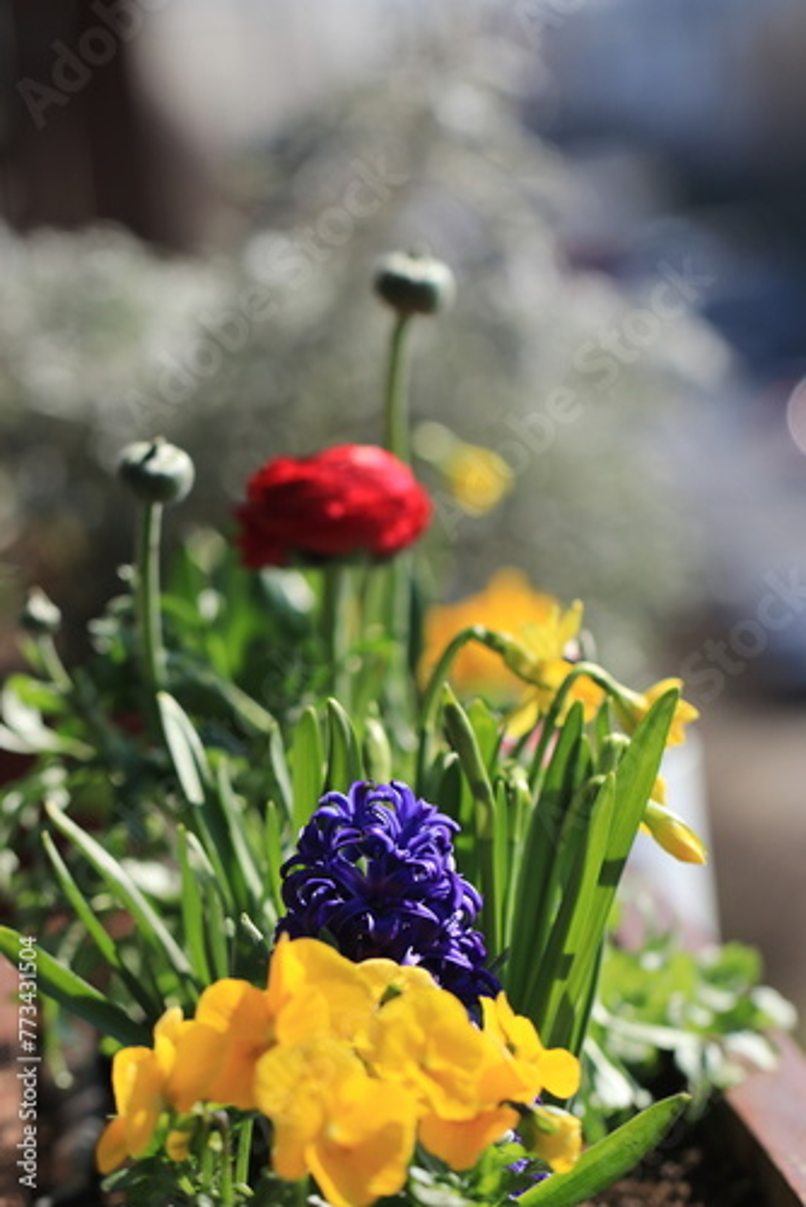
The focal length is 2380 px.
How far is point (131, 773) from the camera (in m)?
0.976
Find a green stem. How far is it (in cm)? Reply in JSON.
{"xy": [150, 597], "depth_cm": 92.2}
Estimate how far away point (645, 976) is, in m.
0.991
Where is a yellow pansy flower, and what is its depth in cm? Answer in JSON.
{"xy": [141, 1092], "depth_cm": 65.3}
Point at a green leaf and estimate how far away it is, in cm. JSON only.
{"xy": [479, 814], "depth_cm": 79.6}
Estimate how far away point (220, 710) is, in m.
1.017
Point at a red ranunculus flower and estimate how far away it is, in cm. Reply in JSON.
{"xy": [331, 508], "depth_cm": 96.3}
